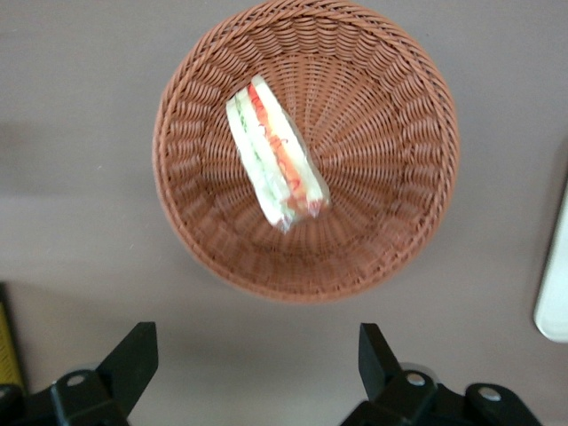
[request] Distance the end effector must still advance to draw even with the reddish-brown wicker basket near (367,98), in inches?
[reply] 8.4 inches.
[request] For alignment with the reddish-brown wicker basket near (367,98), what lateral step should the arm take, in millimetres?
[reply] Roughly 97 millimetres to the right for the reddish-brown wicker basket near (367,98).
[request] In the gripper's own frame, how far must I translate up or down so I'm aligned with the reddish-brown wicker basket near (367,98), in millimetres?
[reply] The gripper's vertical error to the reddish-brown wicker basket near (367,98), expressed in its own frame, is 141 millimetres up.
